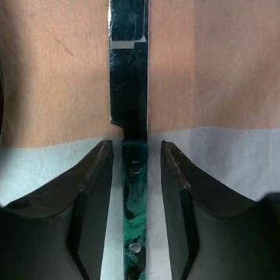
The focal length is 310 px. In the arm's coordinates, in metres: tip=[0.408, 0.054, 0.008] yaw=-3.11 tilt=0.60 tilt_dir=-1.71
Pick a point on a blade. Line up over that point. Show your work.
Blade: pixel (130, 58)
Where the gripper would land: (135, 147)
Error right in the image ≈ -0.002 m
Error up in the image ≈ 0.043 m
Image right, in the arm's axes = (cos(yaw), sin(yaw)) = (cos(-3.11), sin(-3.11)) = (-1.000, -0.032)
Image up, in the arm's axes = (-sin(yaw), cos(yaw)) = (0.032, -1.000)
Move = error right × image right + error up × image up = -0.002 × (-1.000, -0.032) + 0.043 × (0.032, -1.000) = (0.003, -0.043) m
Goal = tip + move = (0.408, 0.054) + (0.003, -0.043) = (0.411, 0.011) m
Distance to move = √(0.003² + (-0.043)²) = 0.043 m
Lined up before moving (within 0.02 m)? 0.043 ≥ 0.02, so no
